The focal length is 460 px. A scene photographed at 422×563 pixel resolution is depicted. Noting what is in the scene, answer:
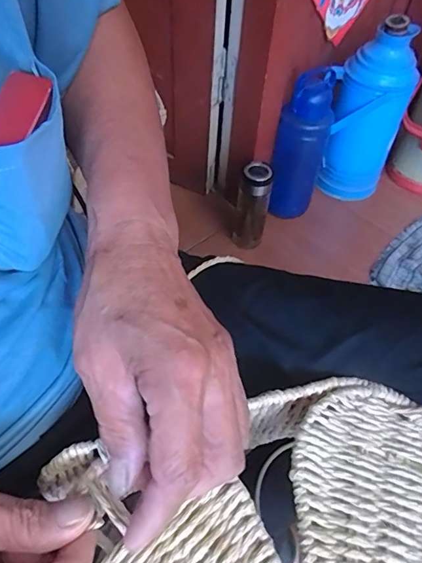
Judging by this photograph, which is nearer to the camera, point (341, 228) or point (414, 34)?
point (414, 34)

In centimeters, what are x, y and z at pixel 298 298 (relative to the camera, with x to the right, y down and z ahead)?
(7.0, 1.3, 36.7)

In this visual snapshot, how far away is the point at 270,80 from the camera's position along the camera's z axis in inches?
31.72

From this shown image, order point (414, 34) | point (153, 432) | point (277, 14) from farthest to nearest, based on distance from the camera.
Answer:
point (414, 34) > point (277, 14) > point (153, 432)

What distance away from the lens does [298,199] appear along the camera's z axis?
1.011 metres

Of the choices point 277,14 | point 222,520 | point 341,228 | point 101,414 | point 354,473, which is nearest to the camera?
point 101,414

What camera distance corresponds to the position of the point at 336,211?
109.7 cm

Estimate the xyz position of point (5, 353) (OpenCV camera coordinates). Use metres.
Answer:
(-0.118, 0.041, 0.259)

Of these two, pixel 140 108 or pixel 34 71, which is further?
pixel 140 108

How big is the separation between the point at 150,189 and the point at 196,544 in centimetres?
20.3

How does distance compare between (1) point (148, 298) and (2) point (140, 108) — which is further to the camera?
(2) point (140, 108)

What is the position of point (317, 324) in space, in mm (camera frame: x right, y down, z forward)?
(79, 32, 342)

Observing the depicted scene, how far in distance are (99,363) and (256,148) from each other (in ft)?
2.514

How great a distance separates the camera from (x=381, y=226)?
1.058 metres

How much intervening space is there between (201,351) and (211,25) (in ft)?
2.433

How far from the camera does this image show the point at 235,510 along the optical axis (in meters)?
0.262

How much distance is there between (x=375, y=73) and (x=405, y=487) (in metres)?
0.822

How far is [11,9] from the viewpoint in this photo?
0.220 metres

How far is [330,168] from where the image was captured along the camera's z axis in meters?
1.041

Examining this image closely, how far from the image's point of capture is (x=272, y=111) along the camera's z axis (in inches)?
34.50

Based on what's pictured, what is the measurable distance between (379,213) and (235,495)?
0.959 meters

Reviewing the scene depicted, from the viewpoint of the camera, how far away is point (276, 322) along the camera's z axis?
34.8 cm
